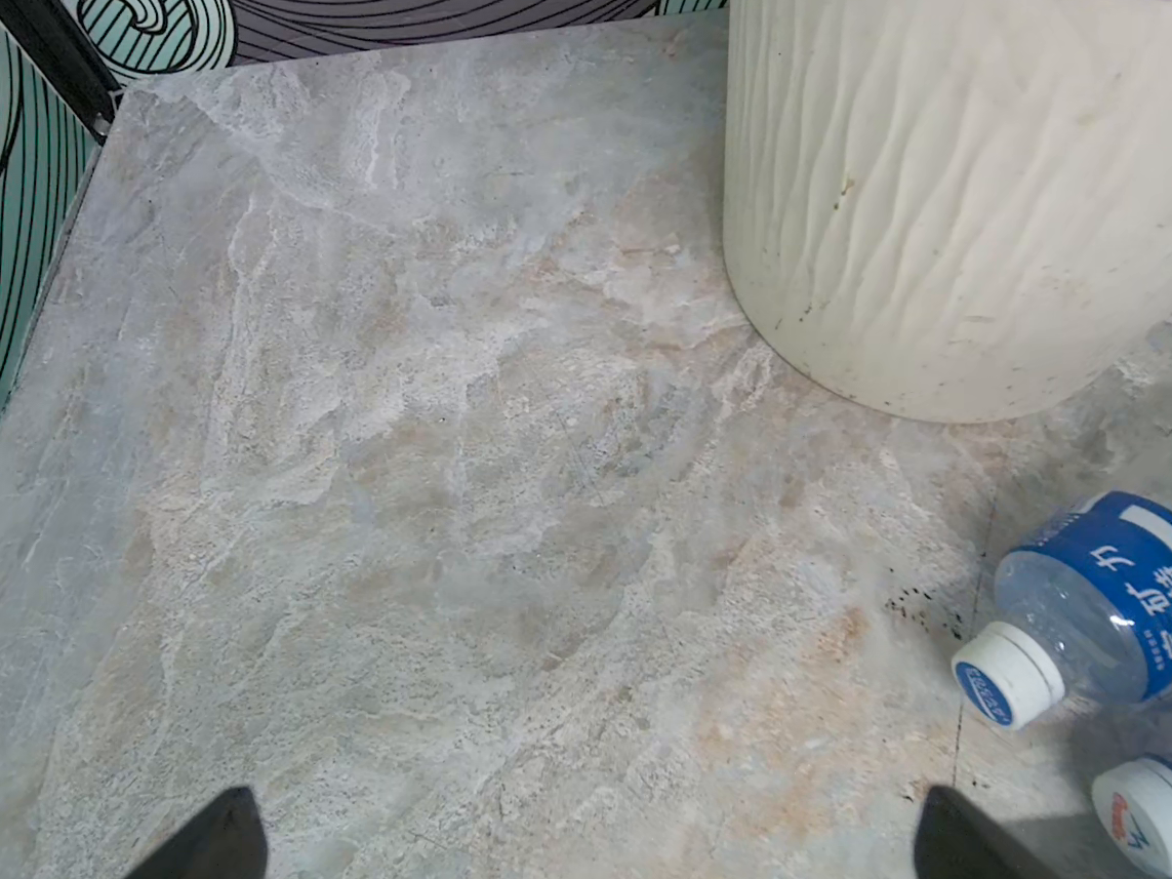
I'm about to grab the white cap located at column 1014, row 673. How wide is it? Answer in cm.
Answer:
3.2 cm
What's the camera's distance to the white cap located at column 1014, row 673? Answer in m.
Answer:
0.247 m
